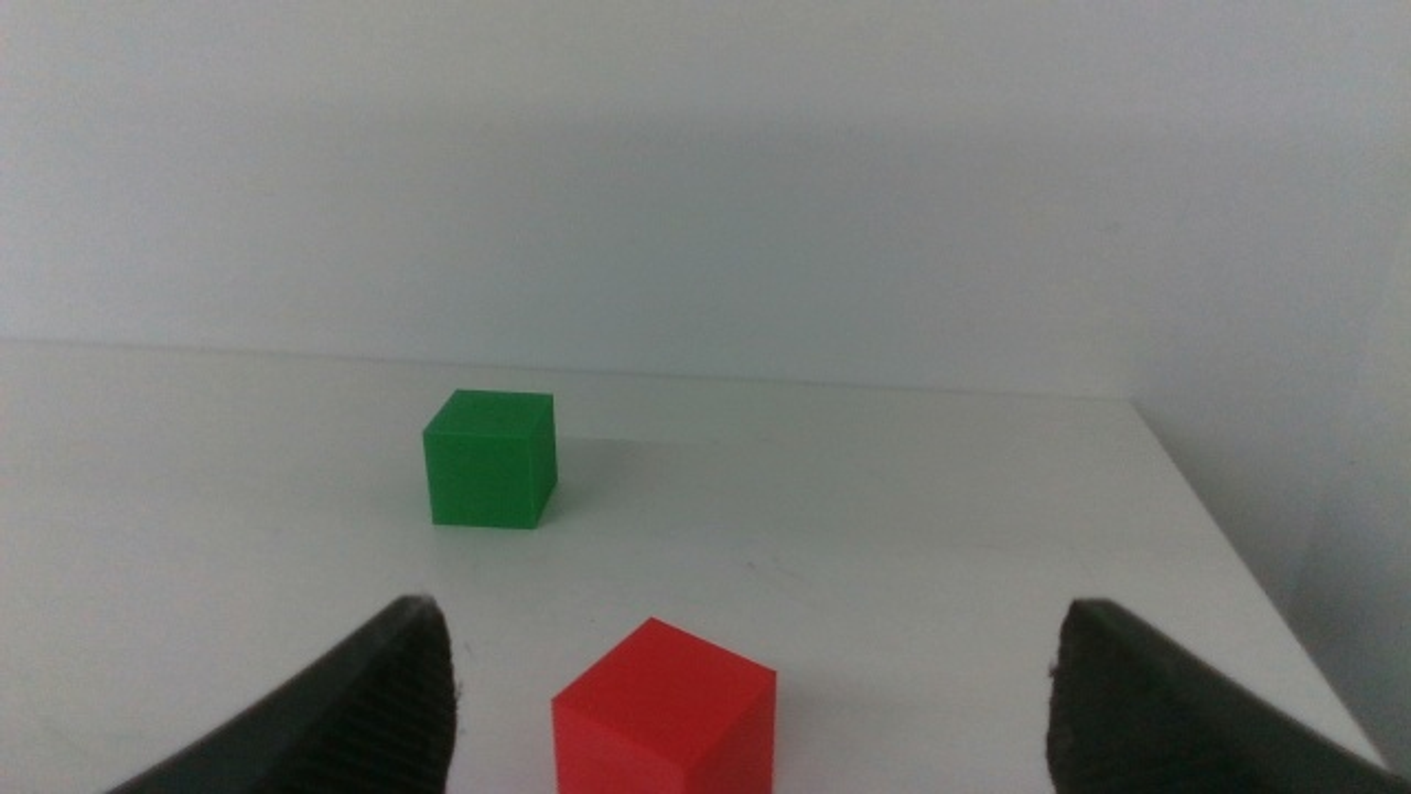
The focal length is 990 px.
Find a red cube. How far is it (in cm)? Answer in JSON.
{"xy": [664, 711], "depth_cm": 28.3}
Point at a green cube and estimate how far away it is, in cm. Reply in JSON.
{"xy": [488, 459], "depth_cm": 46.4}
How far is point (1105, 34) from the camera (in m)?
0.557
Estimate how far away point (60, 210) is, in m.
0.660
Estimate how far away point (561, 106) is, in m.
0.601
